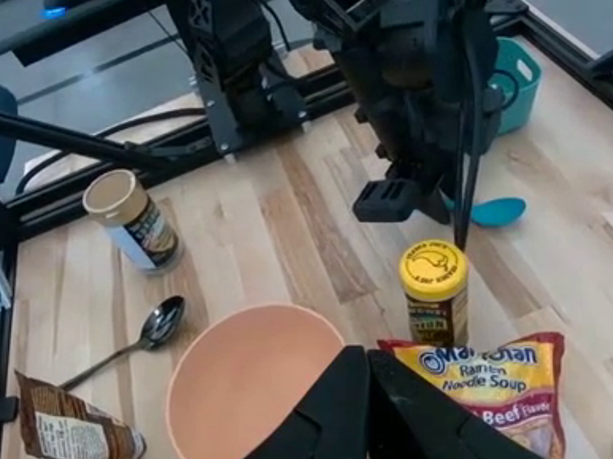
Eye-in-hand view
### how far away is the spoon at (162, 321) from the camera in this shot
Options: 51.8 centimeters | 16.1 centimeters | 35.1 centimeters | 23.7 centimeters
51.8 centimeters

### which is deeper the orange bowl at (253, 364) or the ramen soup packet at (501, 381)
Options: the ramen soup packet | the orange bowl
the orange bowl

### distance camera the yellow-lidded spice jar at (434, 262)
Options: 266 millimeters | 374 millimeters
374 millimeters

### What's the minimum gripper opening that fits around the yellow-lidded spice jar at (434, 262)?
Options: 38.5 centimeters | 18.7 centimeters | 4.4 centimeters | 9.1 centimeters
4.4 centimeters

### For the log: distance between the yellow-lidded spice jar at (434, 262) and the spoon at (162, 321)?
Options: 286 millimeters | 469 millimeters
286 millimeters

